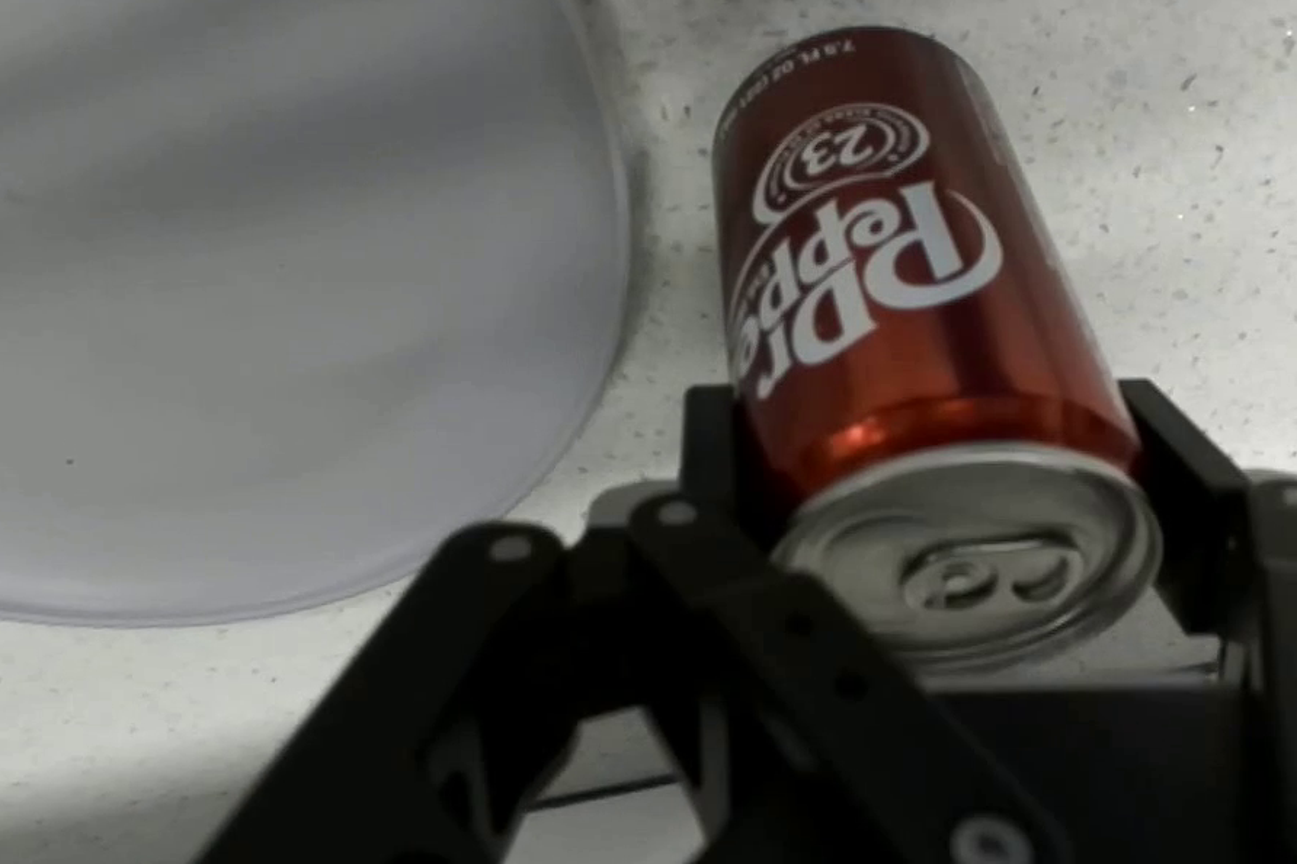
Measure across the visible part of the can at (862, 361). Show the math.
Real size ≈ 4.8 cm
Edge pixels: (739, 391), (1079, 310)
Size in pixels = √((1079 - 739)² + (391 - 310)²) = 350 px
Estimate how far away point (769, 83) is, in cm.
19.1
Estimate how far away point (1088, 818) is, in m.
0.079
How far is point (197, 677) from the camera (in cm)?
33.9
